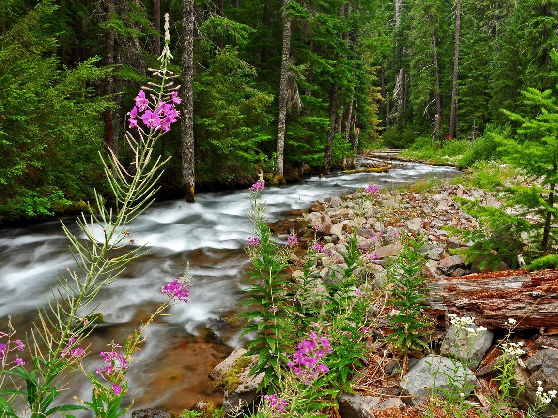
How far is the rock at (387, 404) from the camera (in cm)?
255.9
